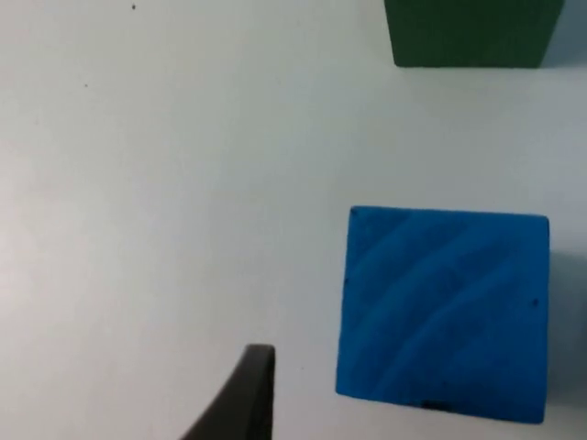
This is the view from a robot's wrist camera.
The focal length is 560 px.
the spot at [153, 316] distance from lens - 22.0cm
the spot at [557, 389]/the spot at [227, 135] farther from lens - the spot at [227, 135]
range the spot at [193, 202] to the spot at [557, 389] - 14.6cm
the spot at [51, 159] distance to camera - 24.6cm
depth reading for the spot at [193, 202] - 22.5cm
the spot at [236, 277] z distance from camera - 21.4cm
the spot at [497, 282] depth (from camera) - 14.2cm
